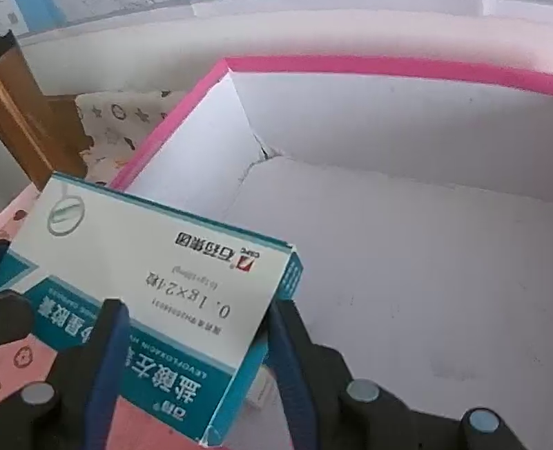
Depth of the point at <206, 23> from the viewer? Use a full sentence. The distance between the lens and the point at <206, 23> is 34.9 cm.
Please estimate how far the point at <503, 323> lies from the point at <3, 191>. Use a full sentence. The distance separating the point at <503, 323> and the point at <3, 191> is roughly 144.3 cm.
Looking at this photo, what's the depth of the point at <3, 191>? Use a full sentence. From the lens, the point at <3, 191> is about 121.0 cm away.
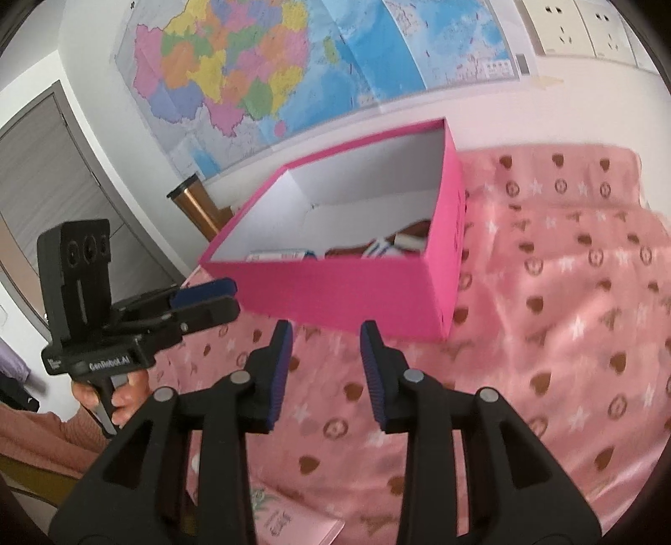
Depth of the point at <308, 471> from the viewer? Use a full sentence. The distance between the lens and the point at <308, 471> is 16.0 cm.
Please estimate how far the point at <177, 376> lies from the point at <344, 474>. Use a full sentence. The distance separating the point at <177, 376> and the point at <344, 474> is roughly 29.7 cm.
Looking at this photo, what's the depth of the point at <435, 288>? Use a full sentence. From the lens, the point at <435, 288> is about 15.1 cm away.
